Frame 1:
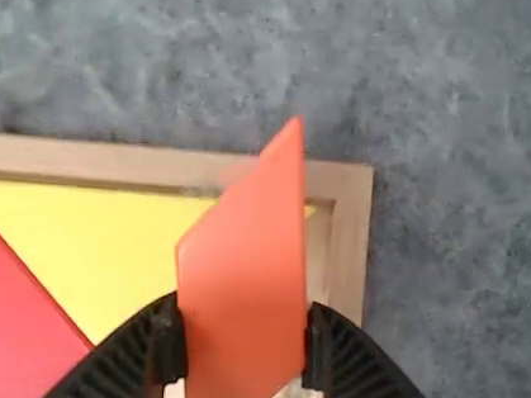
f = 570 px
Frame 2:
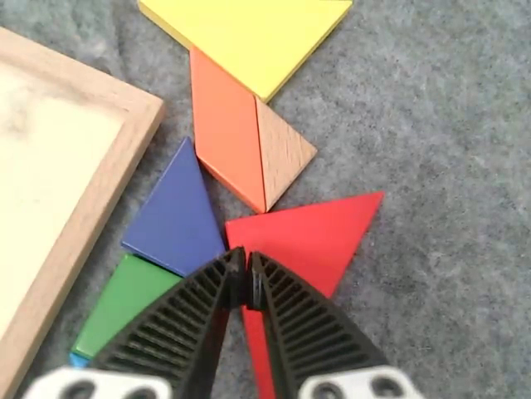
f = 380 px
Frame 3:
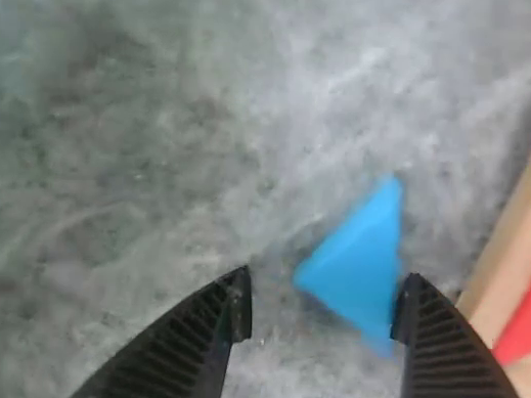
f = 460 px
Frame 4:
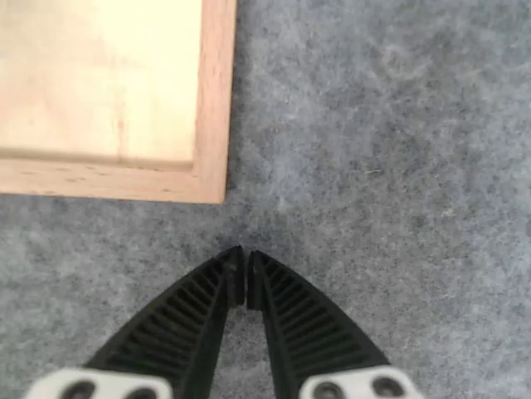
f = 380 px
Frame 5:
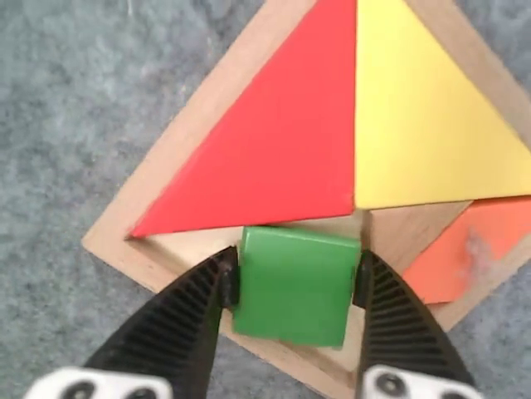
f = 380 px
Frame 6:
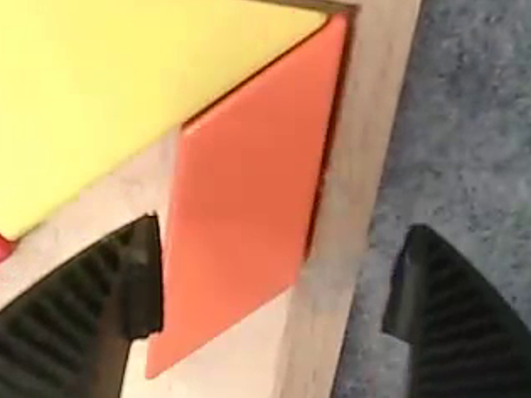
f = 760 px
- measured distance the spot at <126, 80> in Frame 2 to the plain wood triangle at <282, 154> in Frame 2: 7 cm.
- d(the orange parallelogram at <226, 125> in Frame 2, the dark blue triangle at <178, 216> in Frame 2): 4 cm.
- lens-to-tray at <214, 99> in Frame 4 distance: 11 cm.
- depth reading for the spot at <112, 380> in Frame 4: 7 cm.
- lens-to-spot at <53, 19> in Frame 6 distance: 13 cm.
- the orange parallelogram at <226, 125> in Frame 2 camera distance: 15 cm.
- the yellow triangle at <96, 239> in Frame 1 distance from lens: 16 cm.
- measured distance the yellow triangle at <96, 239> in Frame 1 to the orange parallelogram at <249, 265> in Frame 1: 6 cm.
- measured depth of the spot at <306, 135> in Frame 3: 12 cm.
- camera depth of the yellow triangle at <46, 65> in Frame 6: 13 cm.
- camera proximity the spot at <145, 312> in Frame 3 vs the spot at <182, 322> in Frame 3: The spot at <182, 322> in Frame 3.
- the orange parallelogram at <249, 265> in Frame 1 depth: 12 cm.
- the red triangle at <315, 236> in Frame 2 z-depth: 15 cm.
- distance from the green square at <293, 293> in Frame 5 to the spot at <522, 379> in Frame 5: 12 cm.
